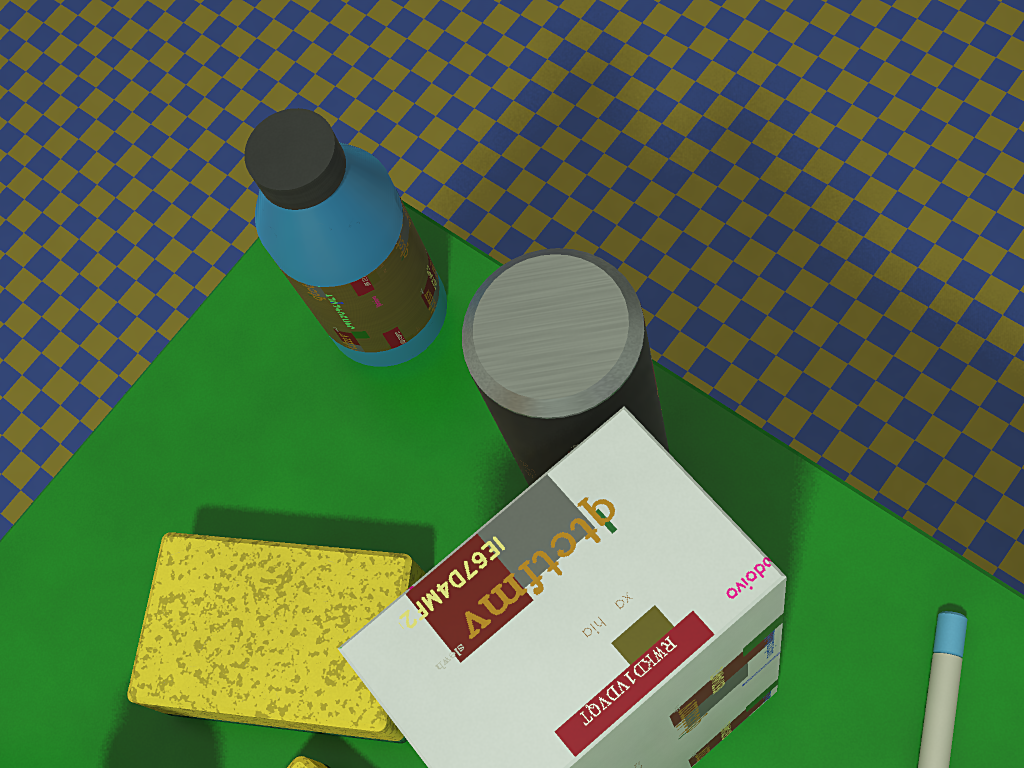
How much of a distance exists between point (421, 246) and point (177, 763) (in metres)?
0.209

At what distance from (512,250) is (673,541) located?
1284 mm

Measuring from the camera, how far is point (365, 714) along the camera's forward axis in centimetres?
46.0

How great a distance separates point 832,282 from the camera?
1513 millimetres

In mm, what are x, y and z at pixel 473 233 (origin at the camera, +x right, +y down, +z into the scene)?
(-45, -176, 1609)

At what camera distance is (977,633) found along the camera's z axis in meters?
0.472

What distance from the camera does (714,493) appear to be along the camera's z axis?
1.656ft

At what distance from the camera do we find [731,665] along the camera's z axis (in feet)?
1.183

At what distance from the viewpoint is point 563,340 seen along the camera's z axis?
39.0 centimetres

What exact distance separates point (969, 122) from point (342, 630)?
1285 mm

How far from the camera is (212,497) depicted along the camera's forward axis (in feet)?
1.763

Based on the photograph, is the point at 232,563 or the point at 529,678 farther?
the point at 232,563

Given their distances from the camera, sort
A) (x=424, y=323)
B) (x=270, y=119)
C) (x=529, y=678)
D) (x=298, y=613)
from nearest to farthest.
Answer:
1. (x=529, y=678)
2. (x=270, y=119)
3. (x=298, y=613)
4. (x=424, y=323)

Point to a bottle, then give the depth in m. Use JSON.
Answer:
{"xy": [344, 239], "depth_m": 0.459}

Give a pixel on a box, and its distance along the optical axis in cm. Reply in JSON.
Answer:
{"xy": [584, 623], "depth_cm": 32.0}

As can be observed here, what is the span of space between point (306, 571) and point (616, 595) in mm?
187

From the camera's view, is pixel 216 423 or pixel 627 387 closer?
pixel 627 387

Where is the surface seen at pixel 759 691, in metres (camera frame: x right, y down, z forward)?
(0.079, 0.099, 0.442)

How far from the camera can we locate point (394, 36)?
172.9cm
